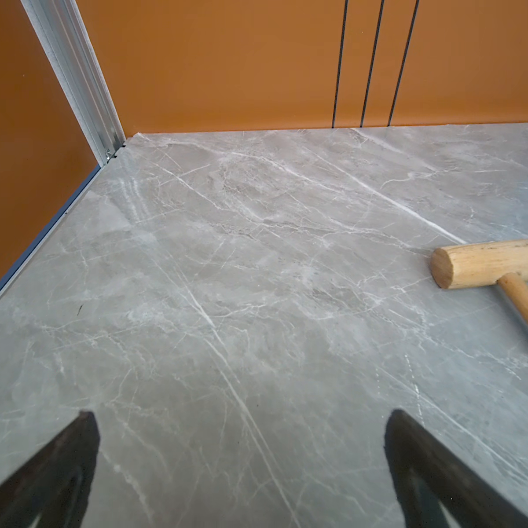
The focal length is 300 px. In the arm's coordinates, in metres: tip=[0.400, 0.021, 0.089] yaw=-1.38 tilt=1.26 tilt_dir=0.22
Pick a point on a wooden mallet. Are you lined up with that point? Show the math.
Wooden mallet: at (510, 262)
Spot straight below the gripper: (254, 485)
Offset right in the image ~ 0.171 m
Offset up in the image ~ 0.100 m
Image right, in the arm's axes = (cos(yaw), sin(yaw)) = (cos(-1.38), sin(-1.38)) = (0.190, -0.982)
Image up, in the arm's axes = (-sin(yaw), cos(yaw)) = (0.982, 0.190)
Move = offset right * image right + offset up * image up = 0.171 * (0.190, -0.982) + 0.100 * (0.982, 0.190) = (0.131, -0.149) m
New position = tip + move = (0.400, 0.021) + (0.131, -0.149) = (0.531, -0.128) m
Length of the move = sqrt(0.131**2 + (-0.149)**2) = 0.198 m
Lined up (within 0.02 m)? 0.198 >= 0.02, so no
